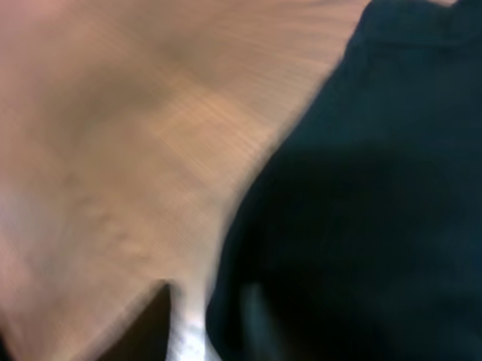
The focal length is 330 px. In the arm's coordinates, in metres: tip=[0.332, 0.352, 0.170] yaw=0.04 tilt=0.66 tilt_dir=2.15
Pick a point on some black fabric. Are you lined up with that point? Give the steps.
Black fabric: pixel (379, 240)
Where the gripper would land if lowered straight down: (293, 249)
Offset right in the picture ≈ 0.060 m
Offset up in the picture ≈ 0.009 m
Picture right, in the arm's axes = (cos(yaw), sin(yaw)) = (cos(0.04), sin(0.04)) = (0.999, 0.040)
Picture up, in the arm's axes = (-sin(yaw), cos(yaw)) = (-0.040, 0.999)
Move = offset right × picture right + offset up × picture up = 0.060 × (0.999, 0.040) + 0.009 × (-0.040, 0.999) = (0.060, 0.011) m
New position = tip + move = (0.332, 0.352) + (0.060, 0.011) = (0.392, 0.363) m
Length of the move = √(0.060² + 0.011²) = 0.061 m
Lined up (within 0.02 m)? 0.061 ≥ 0.02, so no
